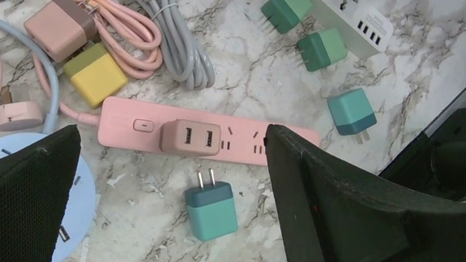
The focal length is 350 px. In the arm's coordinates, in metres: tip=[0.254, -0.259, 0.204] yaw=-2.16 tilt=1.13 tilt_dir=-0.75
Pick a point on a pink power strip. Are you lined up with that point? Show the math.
Pink power strip: pixel (132, 118)
Where the gripper would land, going straight down: (110, 152)
Gap right in the image ≈ 0.014 m
Gap up in the image ≈ 0.028 m
Image right, in the arm's axes = (cos(yaw), sin(yaw)) = (cos(-2.16), sin(-2.16)) = (-0.556, -0.831)
Image up, in the arm's axes = (-sin(yaw), cos(yaw)) = (0.831, -0.556)
Move = gap right × image right + gap up × image up = 0.014 × (-0.556, -0.831) + 0.028 × (0.831, -0.556) = (0.015, -0.027) m
New position = tip + move = (0.254, -0.259) + (0.015, -0.027) = (0.269, -0.286) m
Distance to move = √(0.015² + (-0.027)²) = 0.031 m
Lined up (within 0.02 m)? 0.031 ≥ 0.02, so no
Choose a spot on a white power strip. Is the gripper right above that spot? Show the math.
White power strip: pixel (342, 10)
Where the gripper would land, going straight down: (110, 152)
Gap right in the image ≈ 0.258 m
Gap up in the image ≈ 0.168 m
Image right, in the arm's axes = (cos(yaw), sin(yaw)) = (cos(-2.16), sin(-2.16)) = (-0.556, -0.831)
Image up, in the arm's axes = (-sin(yaw), cos(yaw)) = (0.831, -0.556)
Move = gap right × image right + gap up × image up = 0.258 × (-0.556, -0.831) + 0.168 × (0.831, -0.556) = (-0.004, -0.308) m
New position = tip + move = (0.254, -0.259) + (-0.004, -0.308) = (0.250, -0.567) m
Distance to move = √((-0.004)² + (-0.308)²) = 0.308 m
Lined up (within 0.02 m)? 0.308 ≥ 0.02, so no
